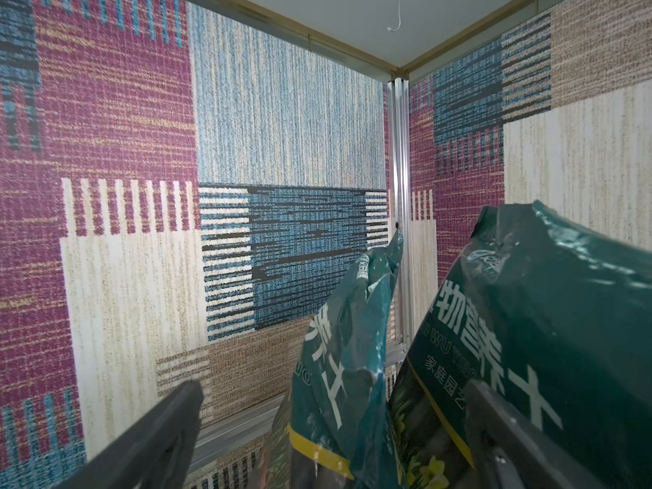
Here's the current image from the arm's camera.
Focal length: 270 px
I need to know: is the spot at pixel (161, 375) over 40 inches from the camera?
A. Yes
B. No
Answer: B. No
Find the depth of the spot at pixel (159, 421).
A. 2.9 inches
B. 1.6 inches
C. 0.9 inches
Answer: A. 2.9 inches
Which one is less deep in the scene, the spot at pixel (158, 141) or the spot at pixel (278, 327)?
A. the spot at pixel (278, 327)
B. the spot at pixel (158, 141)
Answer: B. the spot at pixel (158, 141)
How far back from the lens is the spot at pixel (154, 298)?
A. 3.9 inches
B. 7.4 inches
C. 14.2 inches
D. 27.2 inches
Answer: C. 14.2 inches
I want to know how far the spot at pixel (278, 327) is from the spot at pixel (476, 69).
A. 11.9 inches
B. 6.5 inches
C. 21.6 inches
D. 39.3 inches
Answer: C. 21.6 inches
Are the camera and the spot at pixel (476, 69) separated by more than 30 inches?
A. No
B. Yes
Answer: A. No
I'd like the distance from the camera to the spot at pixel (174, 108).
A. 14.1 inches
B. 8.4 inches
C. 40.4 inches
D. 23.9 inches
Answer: A. 14.1 inches
